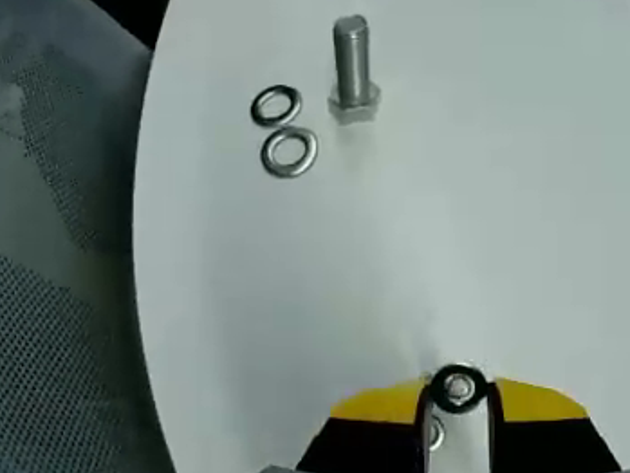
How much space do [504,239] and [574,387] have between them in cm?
9.4

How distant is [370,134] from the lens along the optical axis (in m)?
0.233

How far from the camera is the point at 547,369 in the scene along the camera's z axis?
0.537ft

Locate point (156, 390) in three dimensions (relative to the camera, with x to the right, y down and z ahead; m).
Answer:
(-0.100, 0.087, 0.199)

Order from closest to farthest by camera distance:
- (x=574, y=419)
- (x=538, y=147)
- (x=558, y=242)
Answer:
(x=574, y=419) < (x=558, y=242) < (x=538, y=147)

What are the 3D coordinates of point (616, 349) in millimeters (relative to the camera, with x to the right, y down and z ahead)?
(161, 68, 157)

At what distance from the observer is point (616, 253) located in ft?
0.577

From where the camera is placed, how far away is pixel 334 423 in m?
0.085

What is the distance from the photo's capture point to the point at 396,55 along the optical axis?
257 mm

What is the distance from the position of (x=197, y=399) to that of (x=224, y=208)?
0.112 m

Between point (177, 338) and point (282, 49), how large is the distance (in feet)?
0.716

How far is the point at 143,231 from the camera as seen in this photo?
0.778ft

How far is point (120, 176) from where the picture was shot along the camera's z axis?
272 mm

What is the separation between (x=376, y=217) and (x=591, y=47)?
25.0cm

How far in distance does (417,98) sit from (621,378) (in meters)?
0.220

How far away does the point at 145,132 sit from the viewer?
0.270 m

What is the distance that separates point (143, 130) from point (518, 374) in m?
0.300

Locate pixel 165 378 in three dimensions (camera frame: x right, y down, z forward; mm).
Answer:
(-92, 80, 201)

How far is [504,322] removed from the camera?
0.178m

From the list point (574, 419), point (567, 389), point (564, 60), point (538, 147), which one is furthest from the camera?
point (564, 60)

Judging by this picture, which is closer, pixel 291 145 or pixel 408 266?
pixel 408 266

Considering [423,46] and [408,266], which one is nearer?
[408,266]
